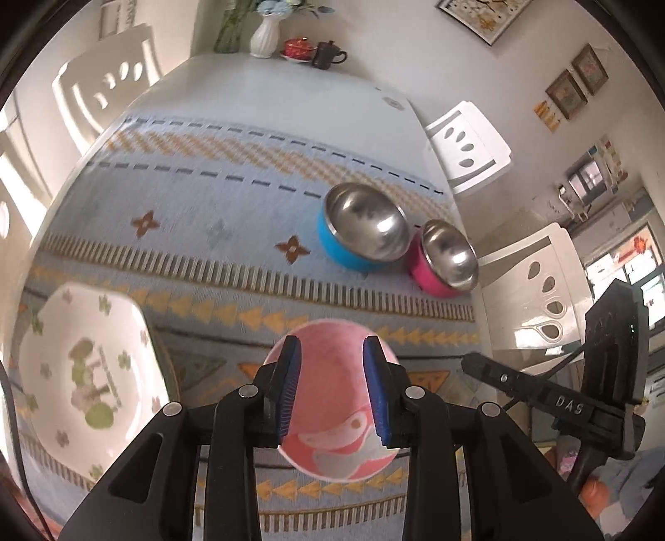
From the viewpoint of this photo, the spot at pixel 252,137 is 38.7 centimeters away.
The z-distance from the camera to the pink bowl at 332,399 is 25.5 centimeters.
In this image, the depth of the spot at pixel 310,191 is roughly 37.6 centimeters.
